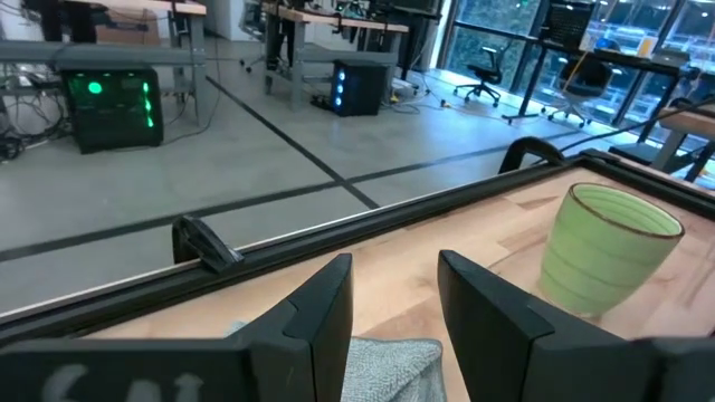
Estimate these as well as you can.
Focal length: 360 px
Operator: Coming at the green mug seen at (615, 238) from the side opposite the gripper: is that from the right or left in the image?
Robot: right
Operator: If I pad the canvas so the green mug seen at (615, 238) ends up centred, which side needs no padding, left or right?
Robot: left
